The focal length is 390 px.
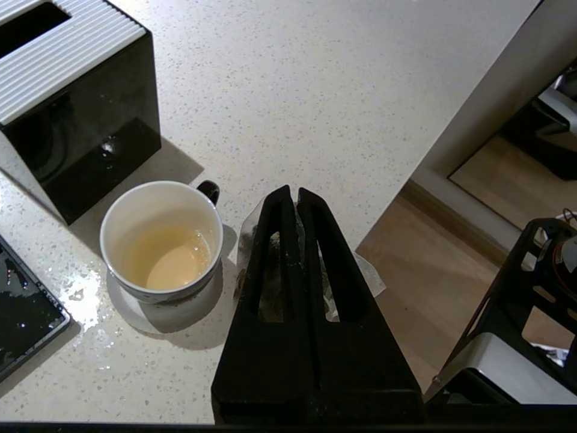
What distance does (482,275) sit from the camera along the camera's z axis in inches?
53.78

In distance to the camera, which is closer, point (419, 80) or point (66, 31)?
point (66, 31)

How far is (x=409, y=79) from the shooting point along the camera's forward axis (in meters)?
0.56

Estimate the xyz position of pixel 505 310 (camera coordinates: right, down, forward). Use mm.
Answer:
(258, 113, 482)

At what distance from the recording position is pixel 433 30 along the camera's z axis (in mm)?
613

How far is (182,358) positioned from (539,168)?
170.9cm

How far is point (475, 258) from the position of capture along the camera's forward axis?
138.5 centimetres

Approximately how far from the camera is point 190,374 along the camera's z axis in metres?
0.34

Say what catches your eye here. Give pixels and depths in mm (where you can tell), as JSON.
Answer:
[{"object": "little pale yellow liquid", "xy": [170, 264], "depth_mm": 350}, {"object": "cup", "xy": [163, 240], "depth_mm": 345}, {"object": "small white saucer", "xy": [139, 316], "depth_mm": 346}, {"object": "counter", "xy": [83, 295], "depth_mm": 342}, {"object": "tea bag", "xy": [372, 277]}]

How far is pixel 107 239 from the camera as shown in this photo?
0.28 m

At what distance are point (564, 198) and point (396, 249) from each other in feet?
2.61

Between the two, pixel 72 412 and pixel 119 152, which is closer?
pixel 72 412

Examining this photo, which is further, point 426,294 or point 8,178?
point 426,294

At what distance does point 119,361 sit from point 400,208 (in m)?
1.19

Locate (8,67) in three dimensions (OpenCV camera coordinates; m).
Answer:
(-0.193, -0.103, 0.255)

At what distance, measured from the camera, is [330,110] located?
503 mm

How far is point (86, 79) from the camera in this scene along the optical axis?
0.881ft

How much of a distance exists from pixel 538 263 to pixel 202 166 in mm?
440
